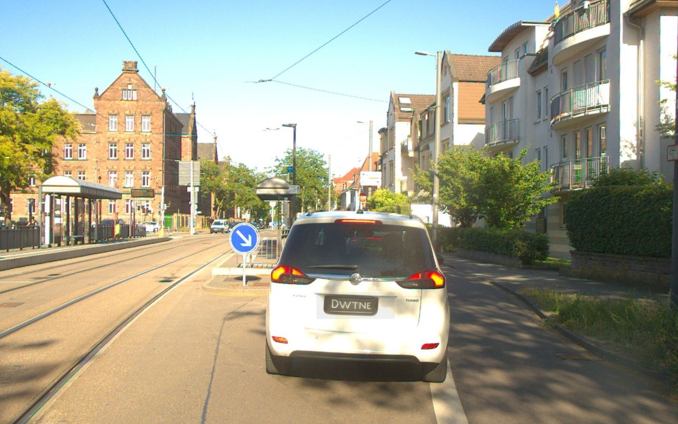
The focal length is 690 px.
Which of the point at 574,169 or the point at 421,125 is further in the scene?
the point at 421,125

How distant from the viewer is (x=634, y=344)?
8597 mm

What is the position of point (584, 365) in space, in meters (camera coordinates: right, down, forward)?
(2.81, 1.68, 7.89)

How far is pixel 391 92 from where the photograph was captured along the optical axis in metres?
69.6

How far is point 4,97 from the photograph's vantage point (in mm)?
55376

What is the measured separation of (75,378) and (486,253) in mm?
22103

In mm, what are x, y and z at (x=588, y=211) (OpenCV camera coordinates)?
(6544, -12, 18165)

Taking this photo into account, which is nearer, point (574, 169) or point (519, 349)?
point (519, 349)

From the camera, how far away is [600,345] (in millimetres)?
8933

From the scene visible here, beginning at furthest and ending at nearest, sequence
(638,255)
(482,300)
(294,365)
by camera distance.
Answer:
1. (638,255)
2. (482,300)
3. (294,365)

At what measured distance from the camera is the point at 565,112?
28.1m

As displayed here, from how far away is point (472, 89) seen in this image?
50.3 meters

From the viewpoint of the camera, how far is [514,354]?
8.55m

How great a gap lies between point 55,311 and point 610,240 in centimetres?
1294

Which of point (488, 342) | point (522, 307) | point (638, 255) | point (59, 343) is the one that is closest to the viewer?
point (59, 343)

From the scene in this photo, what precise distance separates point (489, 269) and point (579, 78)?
10.3m

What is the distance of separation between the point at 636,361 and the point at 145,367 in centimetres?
549

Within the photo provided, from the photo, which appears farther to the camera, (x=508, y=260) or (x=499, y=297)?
(x=508, y=260)

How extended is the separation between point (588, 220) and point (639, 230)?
251 cm

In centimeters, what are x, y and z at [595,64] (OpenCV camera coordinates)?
(1009, -553, 2727)

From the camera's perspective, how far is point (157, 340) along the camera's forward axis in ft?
29.0

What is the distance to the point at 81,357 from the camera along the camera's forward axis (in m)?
7.70

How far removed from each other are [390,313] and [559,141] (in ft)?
86.9
